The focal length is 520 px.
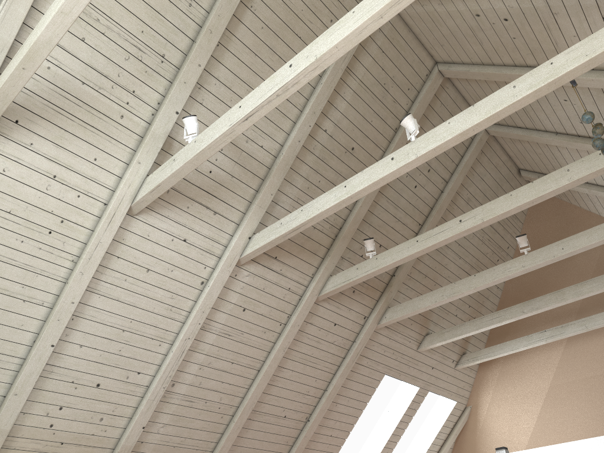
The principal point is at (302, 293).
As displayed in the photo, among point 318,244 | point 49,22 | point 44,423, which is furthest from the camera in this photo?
point 318,244

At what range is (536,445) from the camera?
4373 millimetres

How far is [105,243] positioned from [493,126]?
237cm

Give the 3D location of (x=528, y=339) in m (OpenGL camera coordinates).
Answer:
(1.70, -0.34, -3.89)

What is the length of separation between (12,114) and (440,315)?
295cm

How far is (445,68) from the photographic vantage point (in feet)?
9.06

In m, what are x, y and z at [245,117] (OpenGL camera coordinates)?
(-0.19, 0.60, -1.75)

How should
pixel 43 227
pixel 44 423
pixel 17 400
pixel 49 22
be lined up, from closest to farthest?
pixel 49 22, pixel 43 227, pixel 17 400, pixel 44 423

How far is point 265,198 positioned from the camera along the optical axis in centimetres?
249

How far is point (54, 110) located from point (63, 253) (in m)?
0.55

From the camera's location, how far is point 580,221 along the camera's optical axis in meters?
3.76

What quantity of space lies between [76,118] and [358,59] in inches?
53.5

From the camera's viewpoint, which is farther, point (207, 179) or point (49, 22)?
point (207, 179)

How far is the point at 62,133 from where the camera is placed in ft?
6.29

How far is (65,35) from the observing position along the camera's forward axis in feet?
5.92

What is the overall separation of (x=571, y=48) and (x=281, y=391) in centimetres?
225

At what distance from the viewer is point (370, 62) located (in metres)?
2.57

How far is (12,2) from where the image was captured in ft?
5.43

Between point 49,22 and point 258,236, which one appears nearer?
point 49,22

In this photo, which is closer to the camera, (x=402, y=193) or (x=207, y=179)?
(x=207, y=179)

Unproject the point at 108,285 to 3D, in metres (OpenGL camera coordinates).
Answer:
(-0.84, 0.04, -2.25)

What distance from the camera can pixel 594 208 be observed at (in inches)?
142

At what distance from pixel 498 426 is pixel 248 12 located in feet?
12.5
